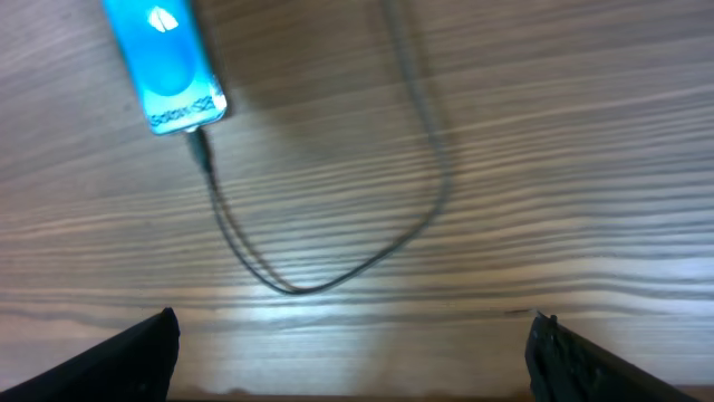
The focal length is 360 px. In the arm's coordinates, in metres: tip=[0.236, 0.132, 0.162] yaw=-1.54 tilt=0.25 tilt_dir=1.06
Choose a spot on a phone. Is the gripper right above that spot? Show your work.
Phone: at (182, 98)
Going straight down, the gripper lands at: (407, 178)
Offset right in the image ≈ -0.169 m
Offset up in the image ≈ 0.054 m
Image right, in the arm's axes = (cos(yaw), sin(yaw)) = (cos(-1.54), sin(-1.54)) = (0.031, -1.000)
Image up, in the arm's axes = (-sin(yaw), cos(yaw)) = (1.000, 0.031)
Move = offset right × image right + offset up × image up = -0.169 × (0.031, -1.000) + 0.054 × (1.000, 0.031) = (0.049, 0.171) m
Target = tip + move = (0.236, 0.132) + (0.049, 0.171) = (0.285, 0.303) m
Length of the move = √(0.049² + 0.171²) = 0.178 m
Lined up (within 0.02 m)? 0.178 ≥ 0.02, so no
